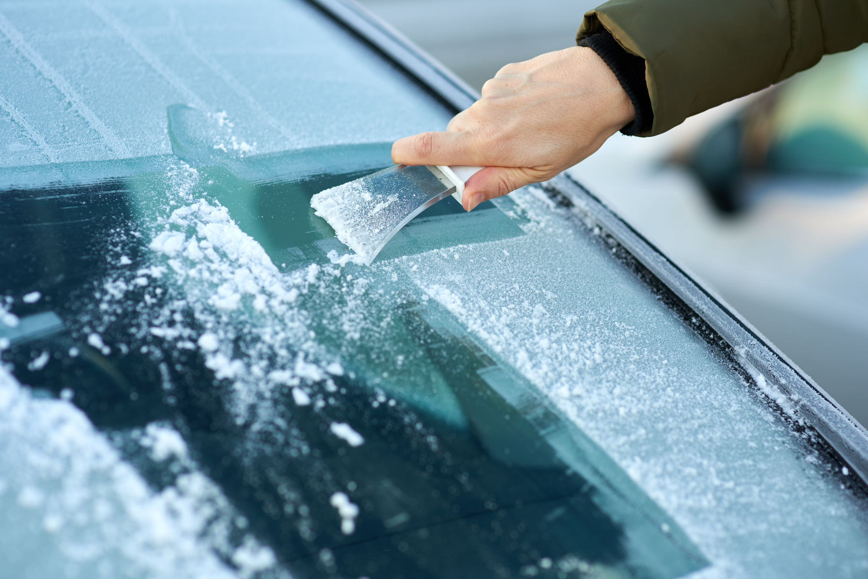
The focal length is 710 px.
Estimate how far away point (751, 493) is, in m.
0.325
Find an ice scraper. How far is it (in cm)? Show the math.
Location: (387, 203)
Edge pixels: (330, 224), (481, 166)
Span in the image = √((481 − 330)² + (224 − 166)²) = 162 px
Actual span ≈ 9.4 cm
Depth = focal length × actual span ÷ span in the image = 710 × 9.4 ÷ 162 = 41.2 cm
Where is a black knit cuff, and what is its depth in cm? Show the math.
Location: (625, 77)
Edge pixels: (601, 32), (650, 129)
Span in the image = √((650 − 601)² + (129 − 32)²) = 109 px
Actual span ≈ 6.8 cm
Depth = focal length × actual span ÷ span in the image = 710 × 6.8 ÷ 109 = 44.3 cm
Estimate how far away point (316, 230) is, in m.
0.395
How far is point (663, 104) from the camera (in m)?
0.440
